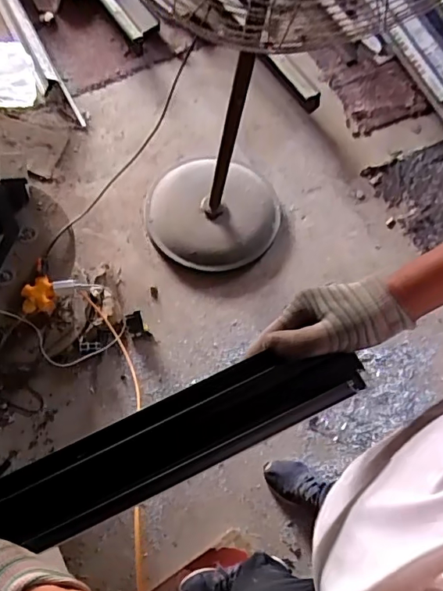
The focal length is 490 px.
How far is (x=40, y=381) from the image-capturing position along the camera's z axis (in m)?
1.330

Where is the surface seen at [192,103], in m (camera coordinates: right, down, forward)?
(-0.129, -0.625, 1.835)

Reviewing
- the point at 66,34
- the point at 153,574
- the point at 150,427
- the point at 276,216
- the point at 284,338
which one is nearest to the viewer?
the point at 150,427

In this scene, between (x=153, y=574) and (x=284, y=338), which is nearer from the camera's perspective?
(x=284, y=338)

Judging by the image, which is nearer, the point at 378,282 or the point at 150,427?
the point at 150,427

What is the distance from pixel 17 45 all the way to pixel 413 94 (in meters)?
1.367

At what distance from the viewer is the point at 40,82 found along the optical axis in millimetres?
1730

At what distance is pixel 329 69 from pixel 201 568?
1.699 metres

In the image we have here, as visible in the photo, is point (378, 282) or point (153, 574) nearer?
point (378, 282)

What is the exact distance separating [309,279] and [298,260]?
0.221 ft

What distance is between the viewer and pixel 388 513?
0.341 metres

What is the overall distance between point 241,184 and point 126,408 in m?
0.790

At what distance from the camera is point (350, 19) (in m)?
1.613

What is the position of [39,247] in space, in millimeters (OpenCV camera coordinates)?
(-450, -107, 1160)

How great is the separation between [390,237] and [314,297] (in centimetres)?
133.2

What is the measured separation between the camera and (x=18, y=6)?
1844 millimetres

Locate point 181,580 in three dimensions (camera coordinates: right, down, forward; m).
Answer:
(-0.101, 0.729, 1.125)

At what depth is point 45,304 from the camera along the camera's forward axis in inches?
42.07

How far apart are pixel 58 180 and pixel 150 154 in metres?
0.312

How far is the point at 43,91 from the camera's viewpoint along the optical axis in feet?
5.729

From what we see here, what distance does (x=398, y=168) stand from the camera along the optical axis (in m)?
1.864

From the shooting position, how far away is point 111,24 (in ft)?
6.255

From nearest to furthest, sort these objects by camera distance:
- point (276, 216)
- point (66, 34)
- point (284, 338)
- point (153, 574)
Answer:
point (284, 338) < point (153, 574) < point (276, 216) < point (66, 34)
